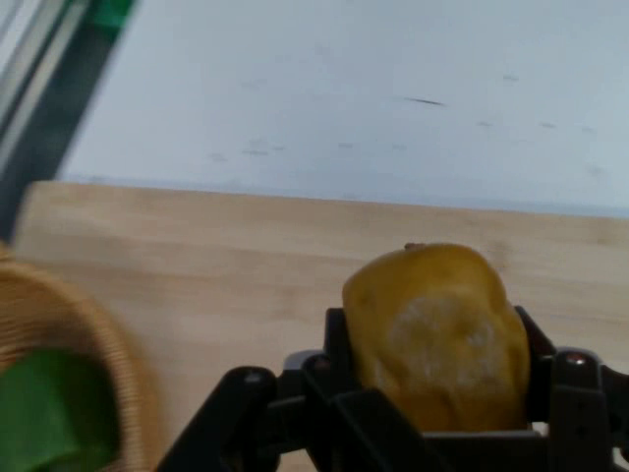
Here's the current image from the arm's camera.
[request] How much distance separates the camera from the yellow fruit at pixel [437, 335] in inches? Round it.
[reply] 6
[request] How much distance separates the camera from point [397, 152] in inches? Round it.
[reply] 18
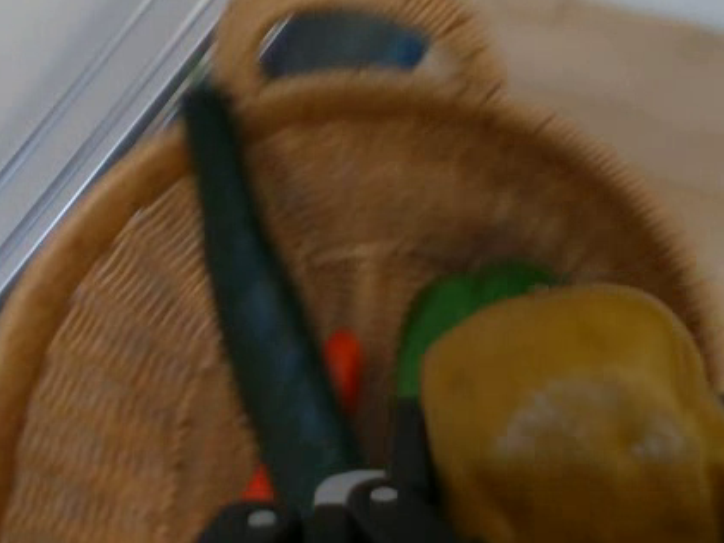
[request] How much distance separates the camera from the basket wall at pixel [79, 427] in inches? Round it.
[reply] 16
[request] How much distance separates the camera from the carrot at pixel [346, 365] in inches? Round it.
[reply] 16
